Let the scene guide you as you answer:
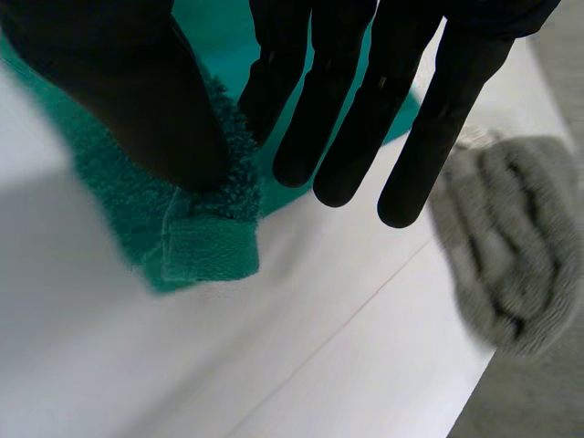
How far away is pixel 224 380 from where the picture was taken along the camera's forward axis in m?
0.190

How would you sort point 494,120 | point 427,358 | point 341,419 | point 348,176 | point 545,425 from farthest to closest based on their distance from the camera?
point 545,425 > point 494,120 > point 427,358 > point 341,419 > point 348,176

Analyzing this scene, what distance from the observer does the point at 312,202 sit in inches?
9.70

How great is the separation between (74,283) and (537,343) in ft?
1.050

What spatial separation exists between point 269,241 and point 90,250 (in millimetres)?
97

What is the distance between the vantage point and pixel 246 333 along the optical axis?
0.202 meters

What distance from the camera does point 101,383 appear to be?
16.1 cm

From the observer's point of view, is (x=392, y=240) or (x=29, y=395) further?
(x=392, y=240)

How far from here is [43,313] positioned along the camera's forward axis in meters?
0.154

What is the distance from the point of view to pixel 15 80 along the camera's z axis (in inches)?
6.47

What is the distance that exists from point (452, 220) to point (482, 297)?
0.070 meters

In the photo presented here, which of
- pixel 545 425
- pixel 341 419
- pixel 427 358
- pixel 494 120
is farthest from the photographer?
pixel 545 425

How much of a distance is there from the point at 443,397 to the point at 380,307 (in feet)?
0.316

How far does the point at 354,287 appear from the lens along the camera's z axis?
251 mm

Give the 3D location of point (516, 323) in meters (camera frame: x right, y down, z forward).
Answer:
(0.184, 0.087, 0.288)

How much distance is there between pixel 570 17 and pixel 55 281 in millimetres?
696

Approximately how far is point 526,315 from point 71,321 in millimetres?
313

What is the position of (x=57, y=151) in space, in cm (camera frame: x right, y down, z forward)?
(-11.0, -3.1, 16.9)

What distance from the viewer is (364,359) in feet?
0.798

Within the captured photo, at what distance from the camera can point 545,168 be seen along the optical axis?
26.2 cm

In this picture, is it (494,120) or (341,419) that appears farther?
(494,120)

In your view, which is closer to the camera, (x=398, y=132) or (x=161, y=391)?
(x=161, y=391)

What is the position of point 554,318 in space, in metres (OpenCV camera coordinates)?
(0.202, 0.078, 0.271)
